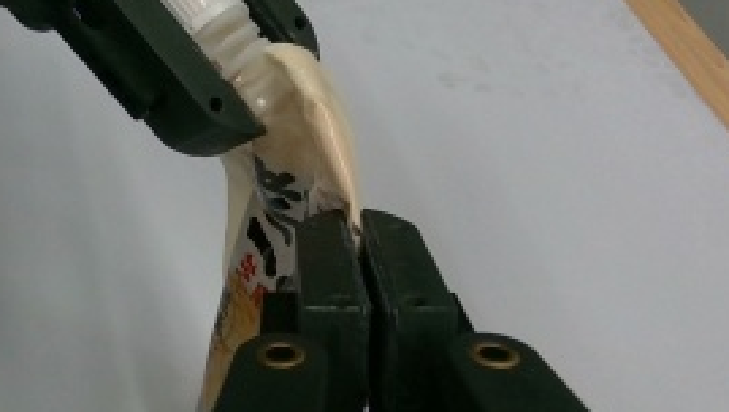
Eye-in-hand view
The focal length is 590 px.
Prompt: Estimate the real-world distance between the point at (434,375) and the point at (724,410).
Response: 28.2 centimeters.

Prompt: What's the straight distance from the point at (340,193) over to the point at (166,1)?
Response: 4.5 centimeters.

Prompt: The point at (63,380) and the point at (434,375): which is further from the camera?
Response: The point at (63,380).

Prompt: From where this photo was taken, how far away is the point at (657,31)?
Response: 47.7 centimeters.

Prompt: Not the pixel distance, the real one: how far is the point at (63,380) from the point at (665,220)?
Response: 32.3 centimeters.

